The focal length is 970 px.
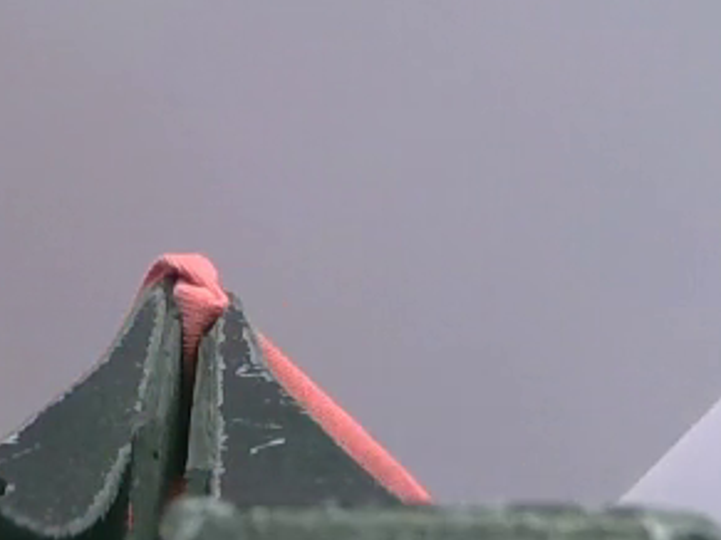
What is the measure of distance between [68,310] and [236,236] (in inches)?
6.05

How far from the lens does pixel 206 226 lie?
801 millimetres

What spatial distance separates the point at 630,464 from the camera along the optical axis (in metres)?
1.12

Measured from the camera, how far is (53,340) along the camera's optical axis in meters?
0.80

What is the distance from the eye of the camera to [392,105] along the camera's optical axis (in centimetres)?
81.1

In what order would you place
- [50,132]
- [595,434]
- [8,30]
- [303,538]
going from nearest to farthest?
[303,538] < [8,30] < [50,132] < [595,434]

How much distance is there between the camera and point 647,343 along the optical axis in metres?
1.05

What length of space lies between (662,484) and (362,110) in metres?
0.59

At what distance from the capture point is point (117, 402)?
0.10 meters

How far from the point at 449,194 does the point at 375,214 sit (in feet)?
0.23

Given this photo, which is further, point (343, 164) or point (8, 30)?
point (343, 164)

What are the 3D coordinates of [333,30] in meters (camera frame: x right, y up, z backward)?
(-0.022, 0.189, -0.760)

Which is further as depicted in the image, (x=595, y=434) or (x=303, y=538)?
(x=595, y=434)

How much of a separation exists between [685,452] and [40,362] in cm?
71.3

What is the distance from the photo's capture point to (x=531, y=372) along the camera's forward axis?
3.311ft

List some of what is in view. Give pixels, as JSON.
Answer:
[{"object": "pinched cloth", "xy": [189, 291]}]

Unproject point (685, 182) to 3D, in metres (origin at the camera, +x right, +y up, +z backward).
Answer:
(0.306, 0.086, -0.962)

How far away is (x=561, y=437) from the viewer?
106.7 cm
